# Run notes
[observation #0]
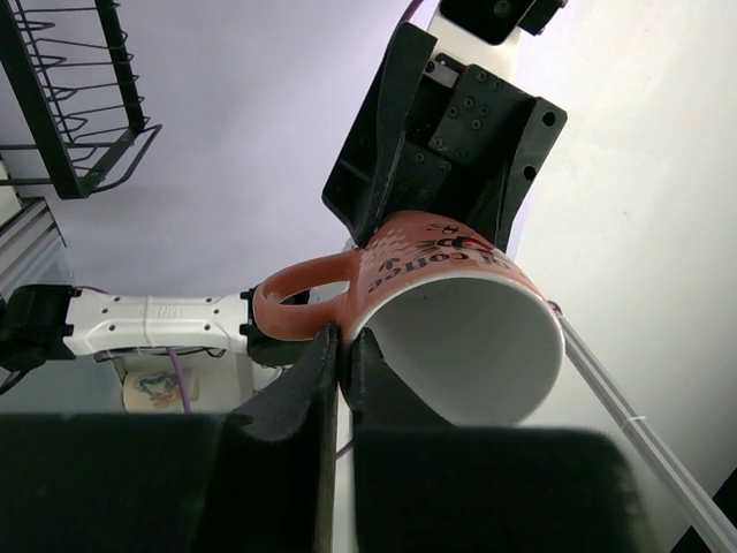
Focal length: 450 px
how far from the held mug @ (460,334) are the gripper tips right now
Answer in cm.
Estimated at 5.2 centimetres.
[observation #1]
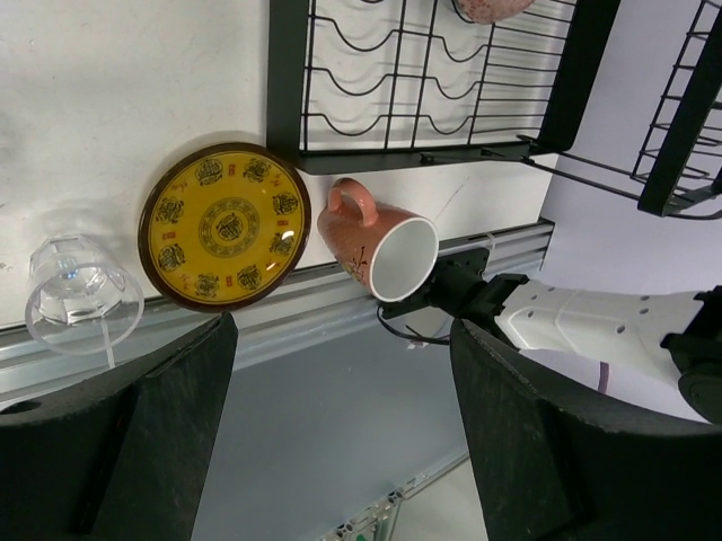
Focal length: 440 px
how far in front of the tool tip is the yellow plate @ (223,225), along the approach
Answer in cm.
Around 18.8 centimetres forward.
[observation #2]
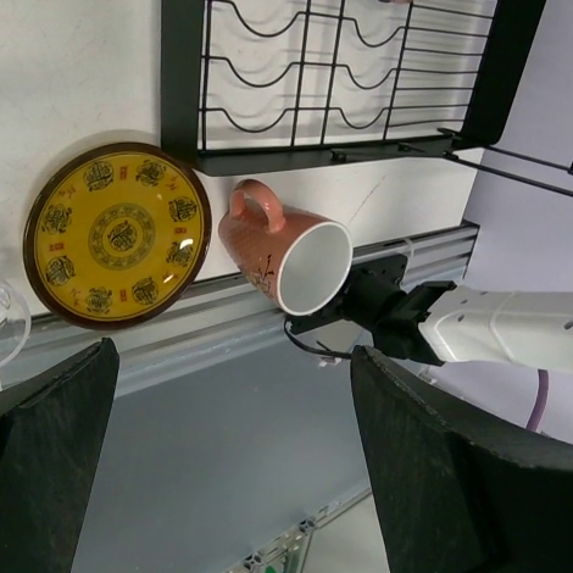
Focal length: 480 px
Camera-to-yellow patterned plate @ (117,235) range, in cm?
I'd say 37.2 centimetres.
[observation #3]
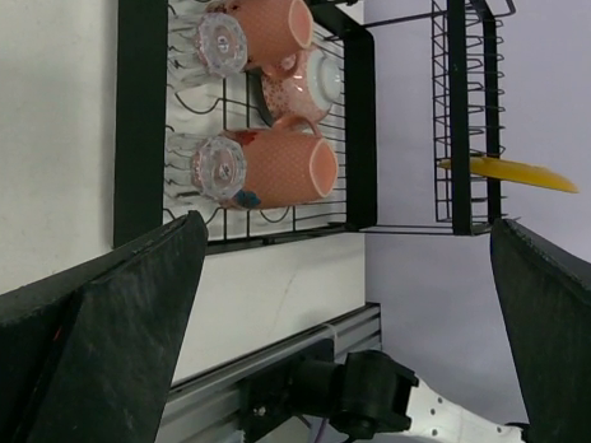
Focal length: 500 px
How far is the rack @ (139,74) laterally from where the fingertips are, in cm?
16.5 centimetres left.
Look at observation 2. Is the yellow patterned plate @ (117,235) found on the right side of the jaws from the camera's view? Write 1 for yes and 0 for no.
0
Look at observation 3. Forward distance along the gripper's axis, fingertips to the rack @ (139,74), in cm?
Approximately 20.3 centimetres.
